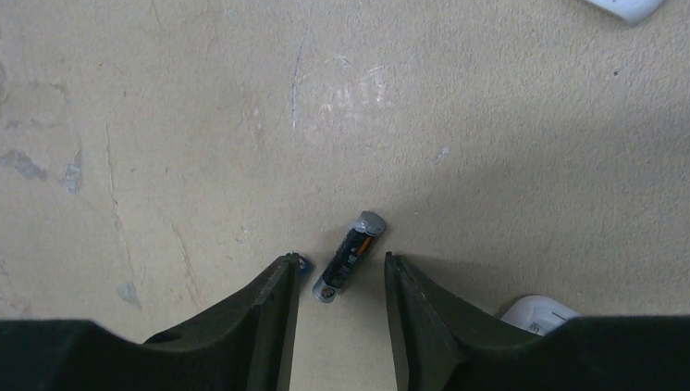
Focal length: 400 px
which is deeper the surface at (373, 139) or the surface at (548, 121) surface at (373, 139)
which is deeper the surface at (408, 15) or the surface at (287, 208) surface at (287, 208)
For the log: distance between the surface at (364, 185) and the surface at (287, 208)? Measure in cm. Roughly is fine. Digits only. 4
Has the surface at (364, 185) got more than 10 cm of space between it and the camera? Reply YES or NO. YES
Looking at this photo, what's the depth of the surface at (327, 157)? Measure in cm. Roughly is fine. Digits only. 15
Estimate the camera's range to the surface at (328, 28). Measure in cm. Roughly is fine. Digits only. 14
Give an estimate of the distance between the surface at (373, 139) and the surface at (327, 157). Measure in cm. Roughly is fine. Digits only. 2
